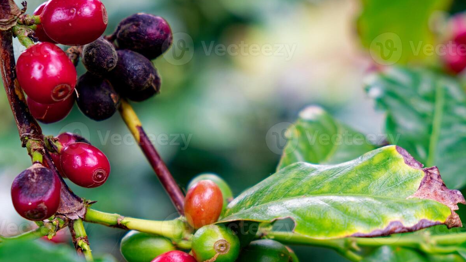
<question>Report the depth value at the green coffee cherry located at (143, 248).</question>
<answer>Approx. 16.3 centimetres.</answer>
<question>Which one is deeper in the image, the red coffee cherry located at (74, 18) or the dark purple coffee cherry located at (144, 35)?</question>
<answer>The dark purple coffee cherry.</answer>
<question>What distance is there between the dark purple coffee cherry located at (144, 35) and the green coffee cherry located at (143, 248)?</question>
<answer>Approx. 5.4 centimetres.</answer>
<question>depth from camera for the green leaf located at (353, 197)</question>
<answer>Approx. 14.7 centimetres.</answer>
